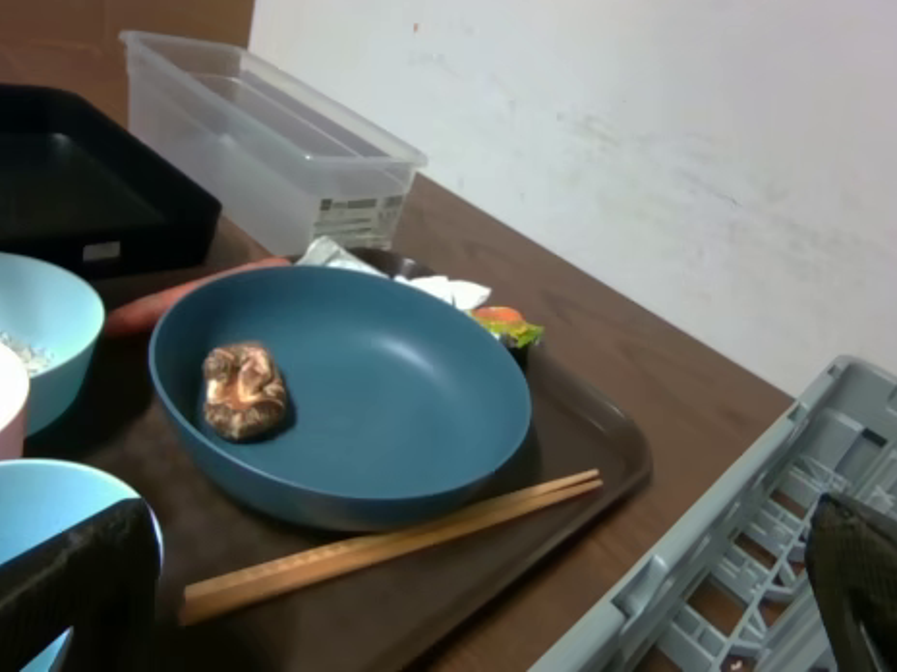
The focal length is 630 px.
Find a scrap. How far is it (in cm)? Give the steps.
Location: (244, 387)
Edges: (205, 392), (287, 392)
Span in the image = 287 - 205 = 82 px
Real span ≈ 4.1 cm
Distance from the camera = focal length * real span / span in the image = 630 * 4.1 / 82 = 31.5 cm
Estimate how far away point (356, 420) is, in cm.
36.8
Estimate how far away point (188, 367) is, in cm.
33.1
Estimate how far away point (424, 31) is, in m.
0.772
